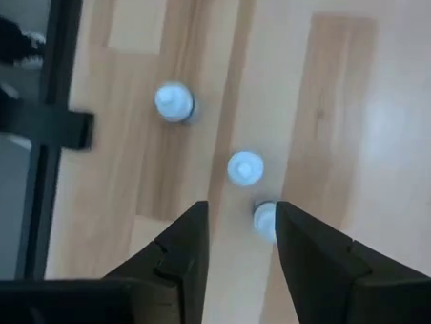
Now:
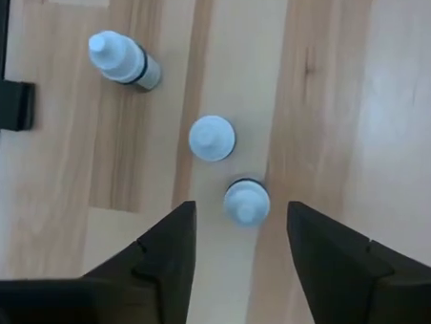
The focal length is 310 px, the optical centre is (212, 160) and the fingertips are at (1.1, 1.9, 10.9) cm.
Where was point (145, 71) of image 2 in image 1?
[192, 111]
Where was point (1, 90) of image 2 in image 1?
[67, 119]
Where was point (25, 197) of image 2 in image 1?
[79, 205]
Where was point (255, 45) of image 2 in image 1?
[277, 91]
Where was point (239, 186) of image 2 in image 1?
[264, 208]
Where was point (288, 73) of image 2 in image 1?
[303, 114]
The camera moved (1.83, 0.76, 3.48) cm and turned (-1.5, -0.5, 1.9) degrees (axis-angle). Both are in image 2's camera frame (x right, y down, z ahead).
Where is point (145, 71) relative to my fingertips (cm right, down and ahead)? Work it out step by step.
Same point in image 1: (192, 111)
Lens distortion: small
With the camera's turn undone = (192, 111) rotated by (1.5, 0.5, -1.9) degrees = (193, 103)
Shift in x = 193 - 145 = 48 px
Pixels from centre = 193 - 212 = -19 px
Depth = (focal length · move right - pixels from centre · move ahead) / shift = (310 · 1.83 - (-19) · 3.48) / 48 = (567.3 - (-66.12)) / 48 = 633.42 / 48 = 13.2 cm
Right of the camera = (x - centre x) · depth / focal length = (145 - 212) · 13.2 / 310 = -2.9 cm
Down from the camera = (y - centre y) · depth / focal length = (71 - 160) · 13.2 / 310 = -3.8 cm
Offset = (right, down, depth) - fingertips = (-2.9, -3.8, 13.2) - (1.1, 1.9, 10.9) = (-4.0, -5.7, 2.3) cm
Between the fingers? no
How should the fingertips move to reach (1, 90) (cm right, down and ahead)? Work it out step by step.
Same point in image 1: (67, 119)
Lens distortion: small
With the camera's turn undone = (67, 119) rotated by (1.5, 0.5, -1.9) degrees = (68, 116)
Shift in x = 68 - 1 = 67 px
Pixels from centre = 68 - 212 = -144 px
Depth = (focal length · move right - pixels from centre · move ahead) / shift = (310 · 1.83 - (-144) · 3.48) / 67 = (567.3 - (-501.12)) / 67 = 1068.42 / 67 = 15.9 cm
Right of the camera = (x - centre x) · depth / focal length = (1 - 212) · 15.9 / 310 = -10.8 cm
Down from the camera = (y - centre y) · depth / focal length = (90 - 160) · 15.9 / 310 = -3.6 cm
Offset = (right, down, depth) - fingertips = (-10.8, -3.6, 15.9) - (1.1, 1.9, 10.9) = (-11.9, -5.5, 5.0) cm
Between the fingers? no
